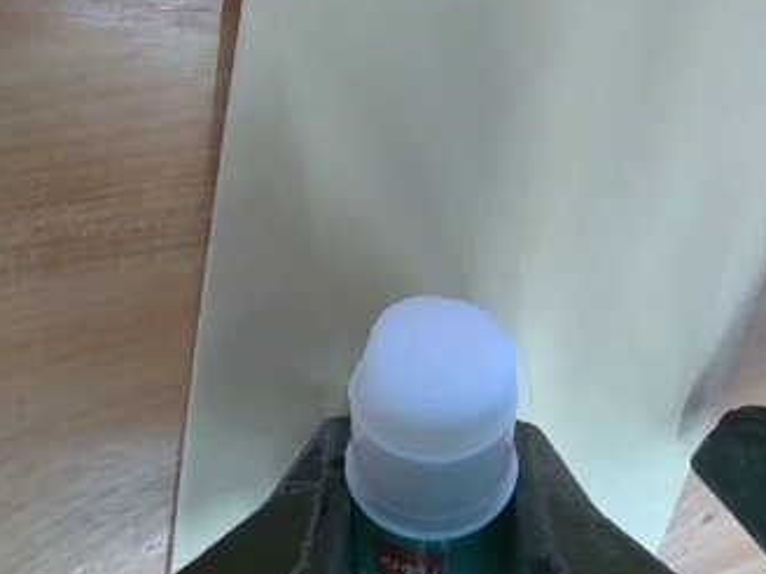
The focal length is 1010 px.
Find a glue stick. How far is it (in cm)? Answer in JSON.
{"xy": [433, 390], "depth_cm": 9.8}
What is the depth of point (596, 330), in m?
0.172
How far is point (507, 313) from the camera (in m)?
0.158
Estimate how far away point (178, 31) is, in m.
0.109
